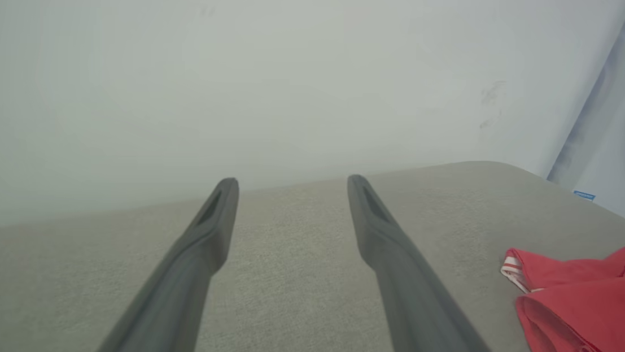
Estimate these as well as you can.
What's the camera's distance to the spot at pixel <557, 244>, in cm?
36.0 centimetres.
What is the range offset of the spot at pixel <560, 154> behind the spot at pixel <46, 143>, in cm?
59.3 centimetres.
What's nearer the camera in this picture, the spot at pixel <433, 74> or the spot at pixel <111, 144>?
The spot at pixel <111, 144>.
